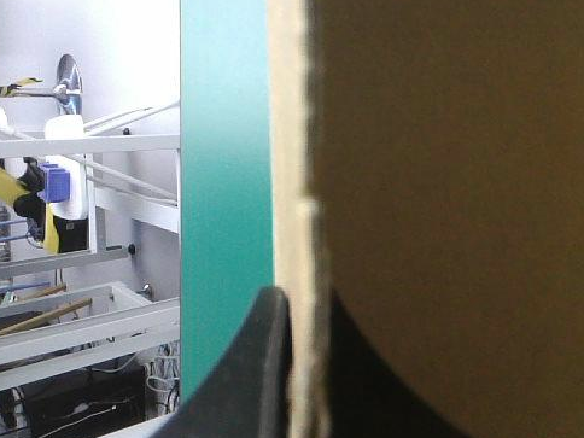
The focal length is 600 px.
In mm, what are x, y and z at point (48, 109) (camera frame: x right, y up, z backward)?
(-1362, 617, -3323)

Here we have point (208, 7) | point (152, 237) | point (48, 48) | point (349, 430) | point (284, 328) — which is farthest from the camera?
point (48, 48)

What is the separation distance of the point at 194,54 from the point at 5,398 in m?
1.89

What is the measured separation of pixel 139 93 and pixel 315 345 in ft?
8.53

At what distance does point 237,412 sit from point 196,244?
511 mm

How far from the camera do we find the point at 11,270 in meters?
2.46

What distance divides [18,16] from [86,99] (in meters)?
1.08

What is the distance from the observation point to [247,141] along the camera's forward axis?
1.544 feet

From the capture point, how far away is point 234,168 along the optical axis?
0.49 meters

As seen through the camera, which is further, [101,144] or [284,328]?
[101,144]

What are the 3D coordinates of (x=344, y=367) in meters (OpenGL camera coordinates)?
(0.007, -0.021, -0.087)

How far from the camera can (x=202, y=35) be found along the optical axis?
1.647 feet

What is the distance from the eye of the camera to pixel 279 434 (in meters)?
0.07

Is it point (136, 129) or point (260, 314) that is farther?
point (136, 129)

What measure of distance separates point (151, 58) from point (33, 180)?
38.78 inches

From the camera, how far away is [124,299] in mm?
2414

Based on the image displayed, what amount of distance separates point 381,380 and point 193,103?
48.0 centimetres

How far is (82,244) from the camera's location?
2774 mm

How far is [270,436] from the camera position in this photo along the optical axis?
0.07 meters

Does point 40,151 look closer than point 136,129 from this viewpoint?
Yes

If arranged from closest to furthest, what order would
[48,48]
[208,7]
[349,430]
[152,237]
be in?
[349,430]
[208,7]
[152,237]
[48,48]

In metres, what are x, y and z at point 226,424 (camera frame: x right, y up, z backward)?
(-0.008, -0.024, -0.074)

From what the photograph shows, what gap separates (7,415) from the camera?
2.06 meters
